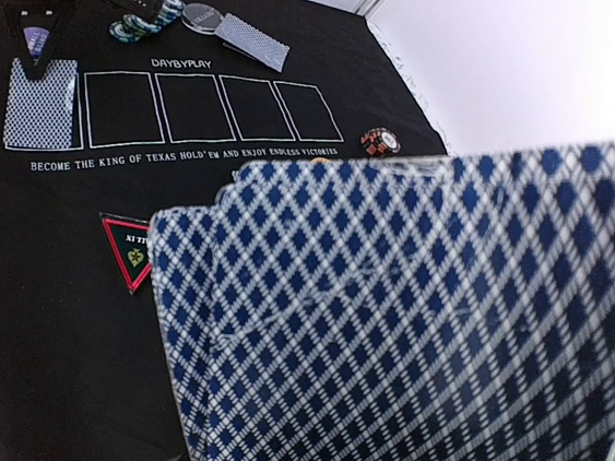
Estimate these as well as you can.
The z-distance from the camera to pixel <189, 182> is 32cm.
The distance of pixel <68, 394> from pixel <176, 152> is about 22cm.
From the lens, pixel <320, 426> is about 5cm away.
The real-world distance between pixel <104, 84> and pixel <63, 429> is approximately 30cm.
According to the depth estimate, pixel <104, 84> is 31cm from the camera.
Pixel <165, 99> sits 34cm from the camera.
